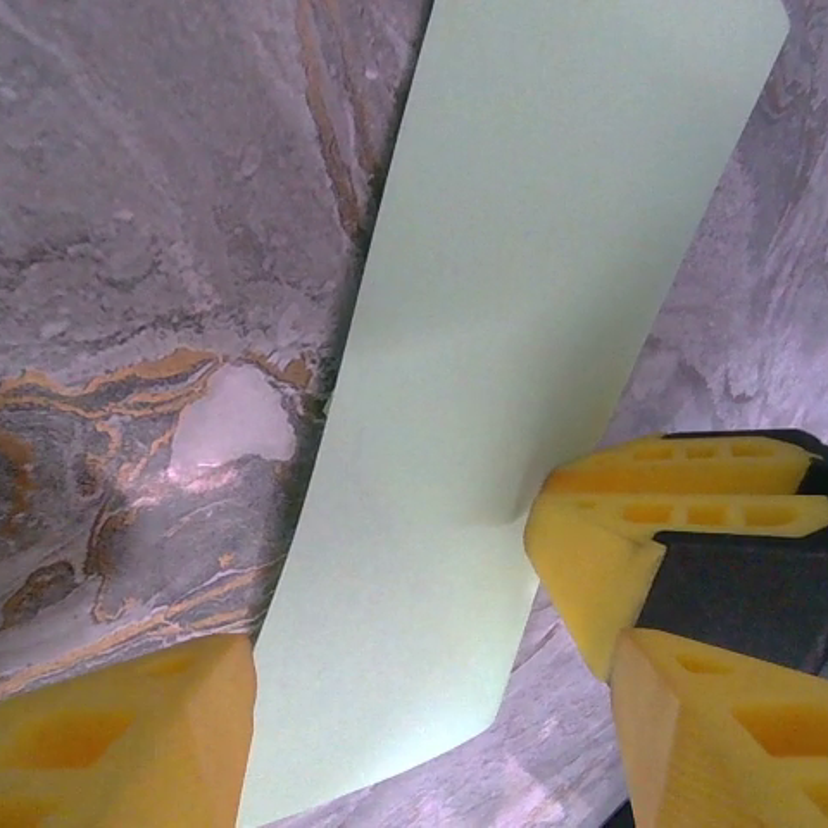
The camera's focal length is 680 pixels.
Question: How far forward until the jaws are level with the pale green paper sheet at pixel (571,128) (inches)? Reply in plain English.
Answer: Measured along the approach axis, the fingertips are short of the pale green paper sheet at pixel (571,128) by 2.7in.

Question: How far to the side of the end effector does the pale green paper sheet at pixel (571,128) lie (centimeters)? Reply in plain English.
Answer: The lateral shift required before the jaws line up with the pale green paper sheet at pixel (571,128) is 2.6cm to the right.

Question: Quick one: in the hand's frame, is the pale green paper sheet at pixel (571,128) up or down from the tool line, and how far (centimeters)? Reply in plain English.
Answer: The up/down offset of the pale green paper sheet at pixel (571,128) from the tool axis, in the gripper's own frame, is 6.6cm up.

